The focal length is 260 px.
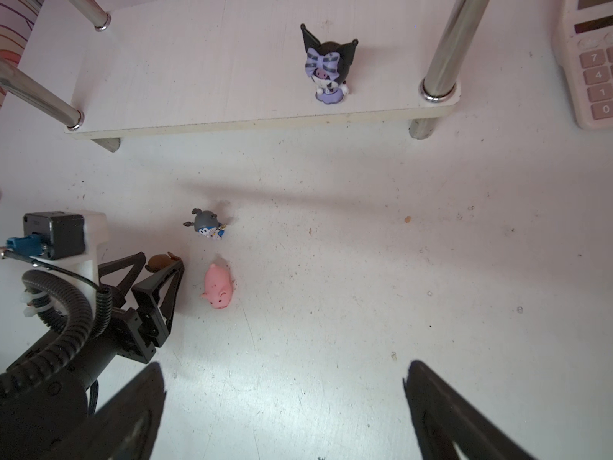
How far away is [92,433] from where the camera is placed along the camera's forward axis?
0.195ft

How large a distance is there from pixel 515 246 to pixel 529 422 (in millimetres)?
150

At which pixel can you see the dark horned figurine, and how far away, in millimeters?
(328,66), 228 millimeters

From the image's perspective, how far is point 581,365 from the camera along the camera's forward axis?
10.11 inches

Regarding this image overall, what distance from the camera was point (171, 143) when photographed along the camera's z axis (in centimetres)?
38.7

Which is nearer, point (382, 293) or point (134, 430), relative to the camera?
point (134, 430)

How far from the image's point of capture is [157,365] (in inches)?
3.55

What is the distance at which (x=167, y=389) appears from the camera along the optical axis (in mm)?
306

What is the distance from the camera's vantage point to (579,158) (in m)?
0.29

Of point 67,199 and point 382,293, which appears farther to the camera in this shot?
point 67,199

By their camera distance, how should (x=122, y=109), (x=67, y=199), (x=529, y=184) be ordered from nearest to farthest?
(x=529, y=184) → (x=122, y=109) → (x=67, y=199)

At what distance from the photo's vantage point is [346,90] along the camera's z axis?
262 millimetres

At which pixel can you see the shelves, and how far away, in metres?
[206,59], 0.324 metres

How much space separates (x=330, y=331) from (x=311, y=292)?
4.4 centimetres

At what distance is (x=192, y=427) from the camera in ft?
0.96

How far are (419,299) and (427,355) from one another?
0.166ft

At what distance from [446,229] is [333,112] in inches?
6.78

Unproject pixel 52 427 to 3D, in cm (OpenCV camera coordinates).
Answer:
(-14.7, 10.6, 13.5)

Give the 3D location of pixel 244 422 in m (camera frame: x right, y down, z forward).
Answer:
(-0.071, 0.202, 0.285)

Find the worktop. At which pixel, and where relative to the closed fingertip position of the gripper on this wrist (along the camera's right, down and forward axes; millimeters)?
(366, 258), offset (76, -20, 210)
